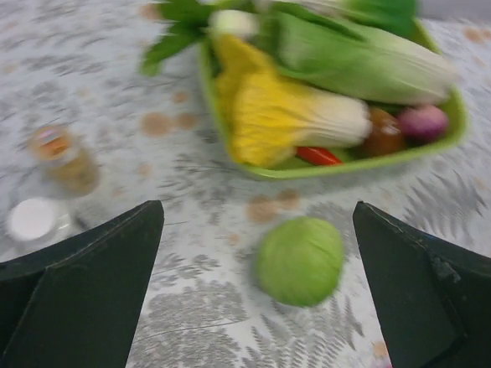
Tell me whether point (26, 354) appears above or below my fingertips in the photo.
Below
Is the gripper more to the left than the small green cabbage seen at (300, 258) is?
Yes
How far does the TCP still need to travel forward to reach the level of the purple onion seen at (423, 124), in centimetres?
25.0
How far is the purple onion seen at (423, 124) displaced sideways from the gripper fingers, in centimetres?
right: 21.9
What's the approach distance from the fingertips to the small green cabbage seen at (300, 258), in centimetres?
5.8
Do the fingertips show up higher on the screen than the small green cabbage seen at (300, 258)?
Yes
